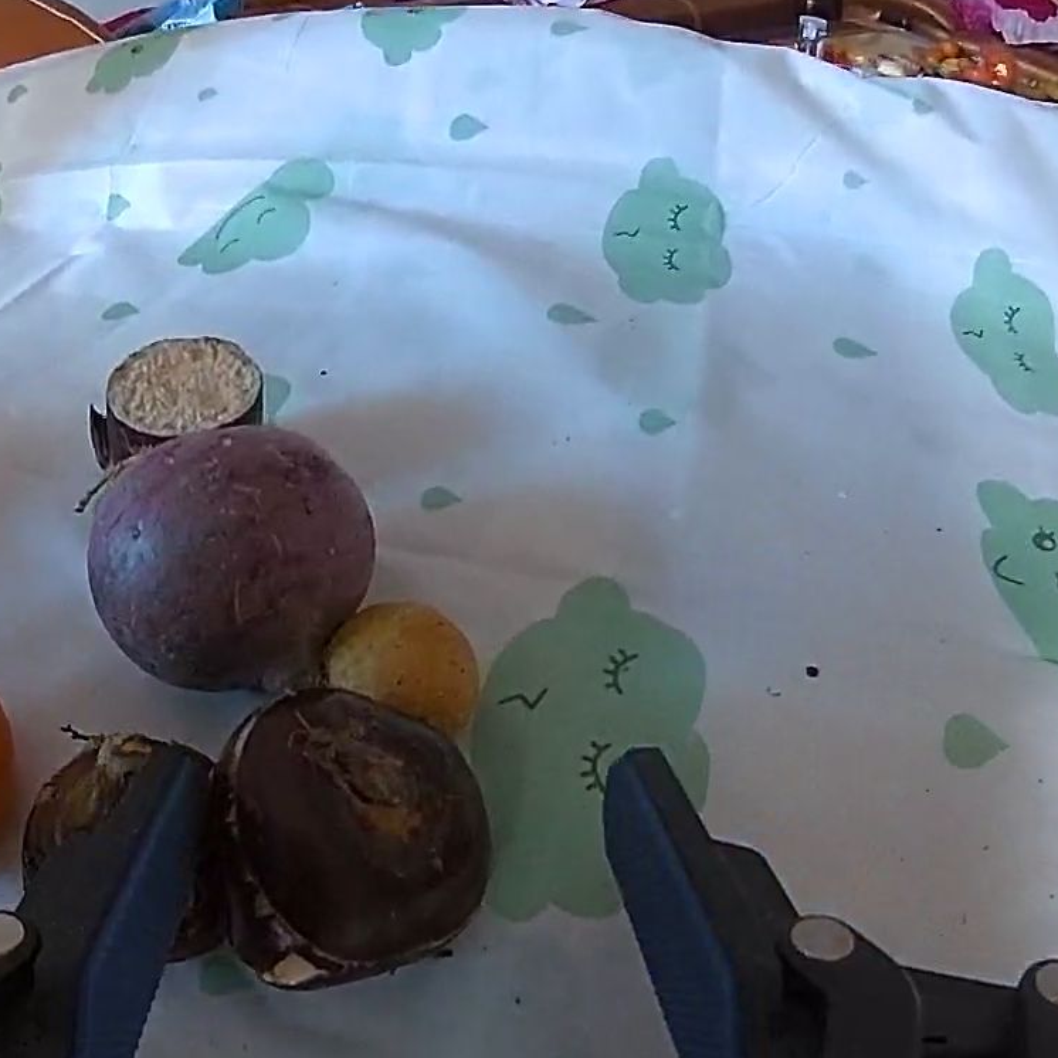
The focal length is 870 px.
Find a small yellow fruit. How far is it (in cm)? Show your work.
Position in the image: (404, 663)
Edges: (341, 629), (479, 690)
Size in the image = √((479 − 341)² + (690 − 629)²) = 151 px
Real size ≈ 2.5 cm
Distance = focal length × real size / size in the image = 870 × 2.5 / 151 = 14.4 cm
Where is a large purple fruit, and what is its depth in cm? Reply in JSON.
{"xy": [227, 556], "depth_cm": 13.6}
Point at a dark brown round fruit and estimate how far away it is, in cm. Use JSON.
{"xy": [355, 833], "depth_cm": 10.9}
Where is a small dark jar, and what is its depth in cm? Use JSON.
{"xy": [185, 393], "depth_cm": 18.1}
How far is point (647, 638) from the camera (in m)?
0.162
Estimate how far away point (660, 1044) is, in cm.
10.9
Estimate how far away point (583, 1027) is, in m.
0.113
